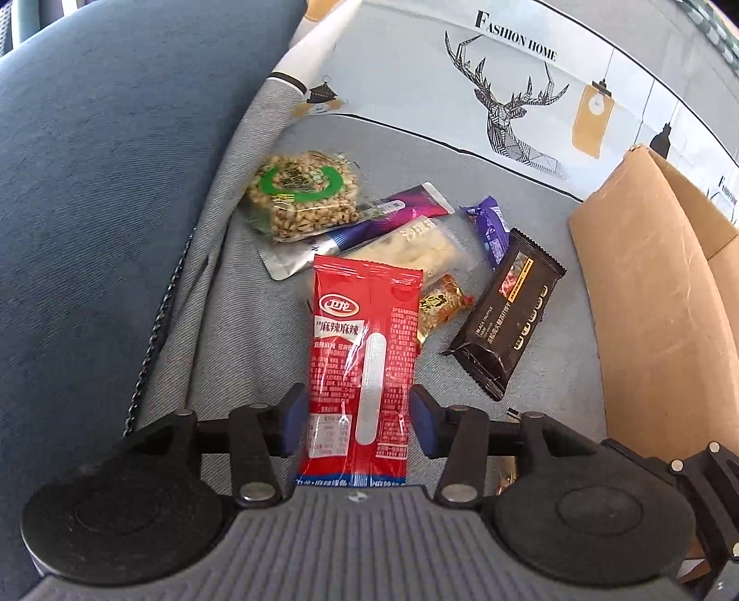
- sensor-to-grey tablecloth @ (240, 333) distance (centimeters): 19
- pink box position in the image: Not in this picture
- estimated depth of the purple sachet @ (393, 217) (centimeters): 25
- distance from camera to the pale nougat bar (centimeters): 22
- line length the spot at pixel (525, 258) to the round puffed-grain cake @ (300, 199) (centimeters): 17
